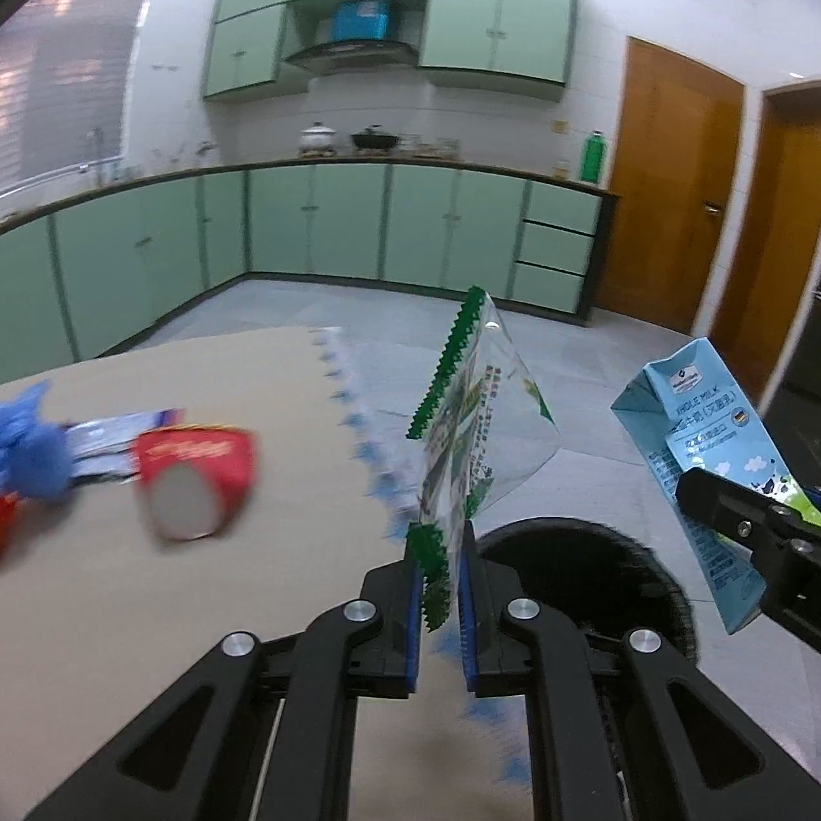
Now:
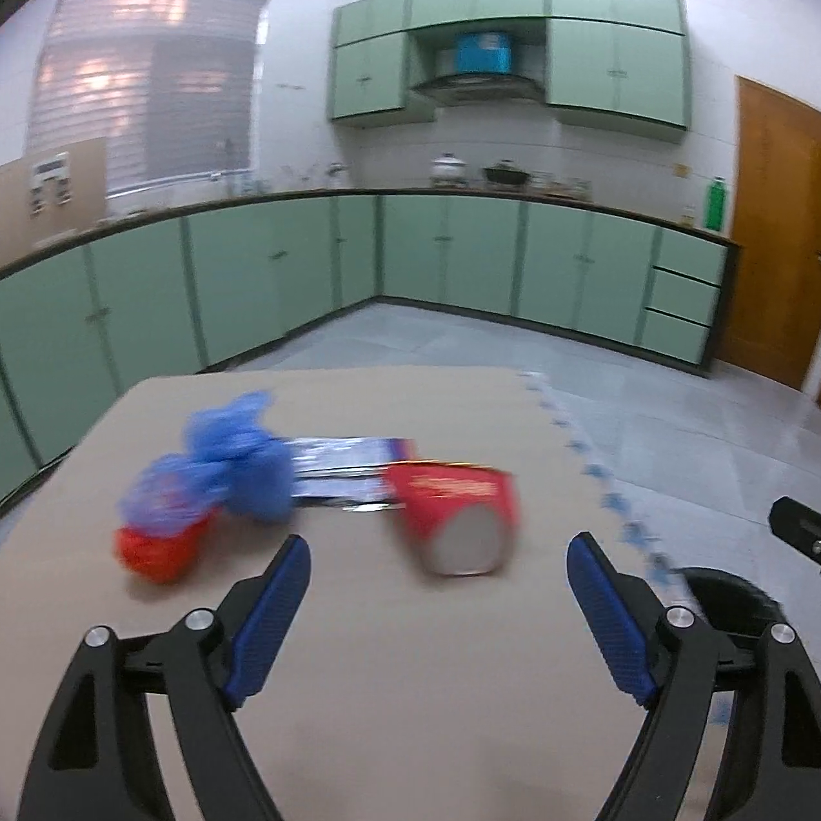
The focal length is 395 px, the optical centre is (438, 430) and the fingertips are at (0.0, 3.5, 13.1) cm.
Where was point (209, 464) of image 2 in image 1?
out of view
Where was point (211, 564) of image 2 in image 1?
[14, 548]
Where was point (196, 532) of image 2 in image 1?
out of view
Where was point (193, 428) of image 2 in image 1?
out of view
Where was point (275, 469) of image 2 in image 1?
[45, 452]
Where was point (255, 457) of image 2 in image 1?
[23, 442]
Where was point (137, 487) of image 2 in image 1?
out of view
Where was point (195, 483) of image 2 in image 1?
out of view
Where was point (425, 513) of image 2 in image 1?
[150, 478]
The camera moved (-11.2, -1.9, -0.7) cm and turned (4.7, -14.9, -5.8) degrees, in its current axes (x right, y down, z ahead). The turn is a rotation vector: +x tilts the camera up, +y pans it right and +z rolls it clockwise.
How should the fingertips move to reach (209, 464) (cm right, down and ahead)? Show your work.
In image 1: out of view, so can't triangulate
Depth ≈ 20.1 cm
Right of the camera ≈ -13.3 cm
Down from the camera ≈ 2.0 cm
From the fingertips = (right, down, depth) − fingertips = (-13.3, 2.0, 20.1) − (0.0, 3.5, 13.1) = (-13.3, -1.5, 7.0) cm
Between the fingers? no
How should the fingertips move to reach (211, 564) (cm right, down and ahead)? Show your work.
In image 1: (14, 548)
Lens distortion: too large to triangulate
Depth ≈ 21.7 cm
Right of the camera ≈ -14.9 cm
Down from the camera ≈ 8.8 cm
From the fingertips = (right, down, depth) − fingertips = (-14.9, 8.8, 21.7) − (0.0, 3.5, 13.1) = (-14.9, 5.3, 8.6) cm
Between the fingers? no
